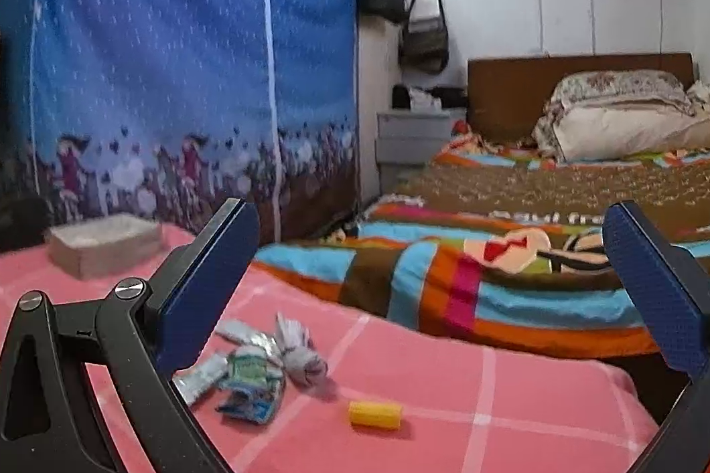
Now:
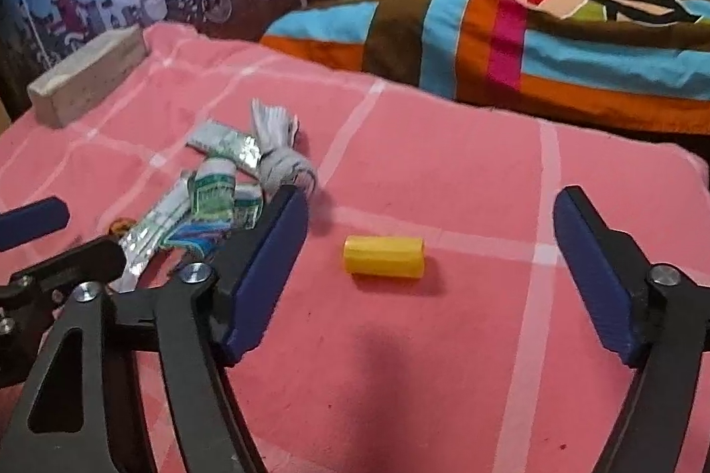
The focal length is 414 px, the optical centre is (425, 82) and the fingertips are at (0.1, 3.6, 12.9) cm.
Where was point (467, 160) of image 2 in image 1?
[430, 368]
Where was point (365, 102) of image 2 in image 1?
[356, 326]
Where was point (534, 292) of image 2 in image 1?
[473, 440]
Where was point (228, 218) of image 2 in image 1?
[261, 382]
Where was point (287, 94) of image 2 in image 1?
[292, 311]
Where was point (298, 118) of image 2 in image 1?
[308, 329]
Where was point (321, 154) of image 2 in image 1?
[326, 354]
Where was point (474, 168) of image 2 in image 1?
[435, 373]
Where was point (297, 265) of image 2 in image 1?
[311, 414]
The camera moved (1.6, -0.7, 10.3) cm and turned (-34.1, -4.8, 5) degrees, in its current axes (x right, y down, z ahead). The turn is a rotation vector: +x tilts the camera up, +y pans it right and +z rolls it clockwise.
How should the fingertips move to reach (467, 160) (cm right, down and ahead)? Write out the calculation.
In image 1: (430, 368)
Lens distortion: too large to triangulate
Depth by eye ≈ 19.3 cm
Right of the camera = (x - centre x) × depth / focal length = (467 - 425) × 19.3 / 414 = 2.0 cm
Down from the camera = (y - centre y) × depth / focal length = (160 - 82) × 19.3 / 414 = 3.6 cm
From the fingertips = (right, down, depth) - fingertips = (2.0, 3.6, 19.3) - (0.1, 3.6, 12.9) = (1.9, 0.0, 6.4) cm
If I closed now, would that point be between the fingertips? no
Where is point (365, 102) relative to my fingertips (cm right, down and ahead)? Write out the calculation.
In image 1: (356, 326)
Lens distortion: too large to triangulate
Depth by eye ≈ 24.0 cm
Right of the camera = (x - centre x) × depth / focal length = (365 - 425) × 24.0 / 414 = -3.5 cm
Down from the camera = (y - centre y) × depth / focal length = (102 - 82) × 24.0 / 414 = 1.2 cm
From the fingertips = (right, down, depth) - fingertips = (-3.5, 1.2, 24.0) - (0.1, 3.6, 12.9) = (-3.6, -2.4, 11.1) cm
If I closed now, would that point be between the fingertips? no
